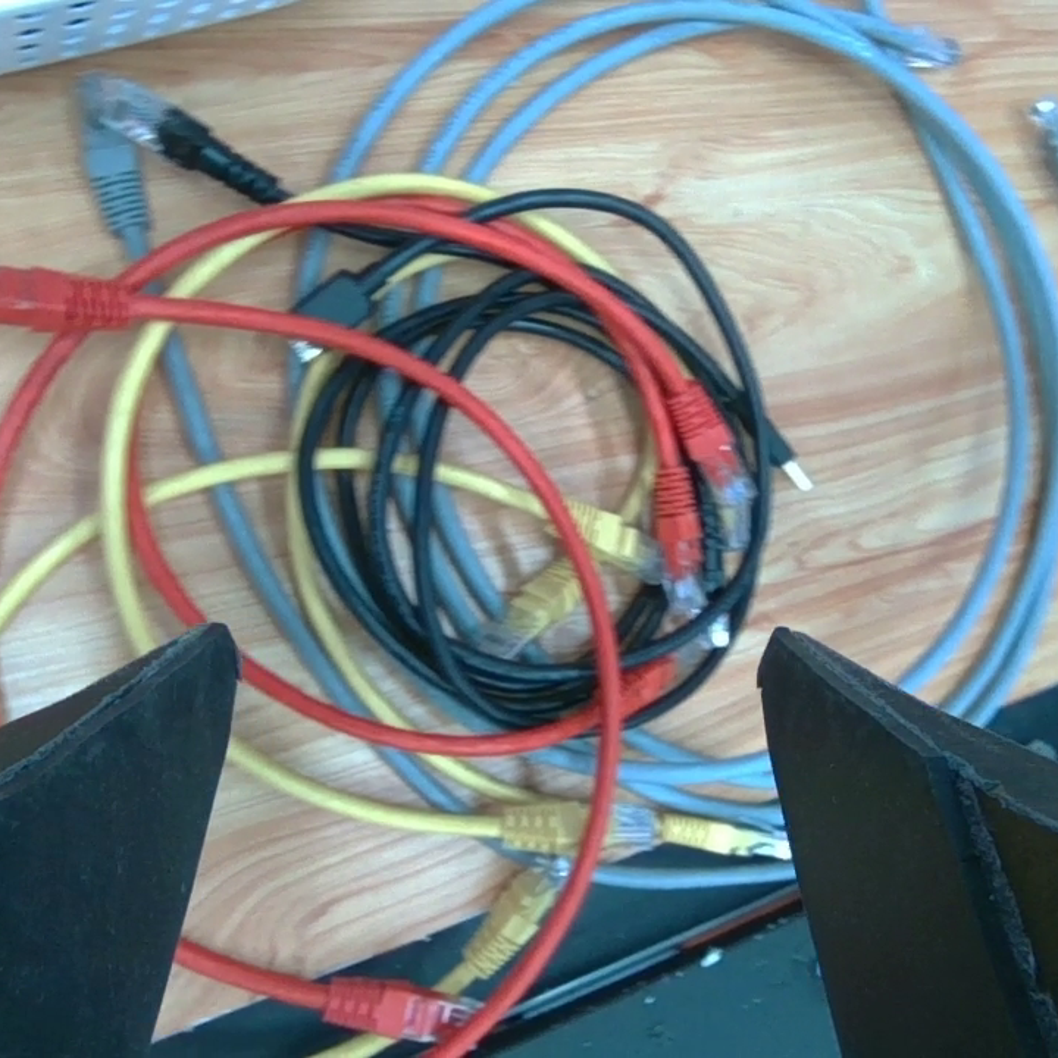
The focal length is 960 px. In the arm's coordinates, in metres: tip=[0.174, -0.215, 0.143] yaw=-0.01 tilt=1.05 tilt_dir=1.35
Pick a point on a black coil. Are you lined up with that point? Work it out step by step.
Black coil: at (434, 607)
Spot straight below the gripper: (343, 665)
Error right in the picture ≈ 0.022 m
Error up in the picture ≈ 0.016 m
Picture right, in the arm's axes = (cos(yaw), sin(yaw)) = (cos(-0.01), sin(-0.01)) = (1.000, -0.010)
Picture up, in the arm's axes = (-sin(yaw), cos(yaw)) = (0.010, 1.000)
Move = error right · picture right + error up · picture up = 0.022 · (1.000, -0.010) + 0.016 · (0.010, 1.000) = (0.022, 0.016) m
Target = tip + move = (0.174, -0.215) + (0.022, 0.016) = (0.196, -0.199) m
Distance to move = √(0.022² + 0.016²) = 0.027 m
Lined up (within 0.02 m)? 0.027 ≥ 0.02, so no
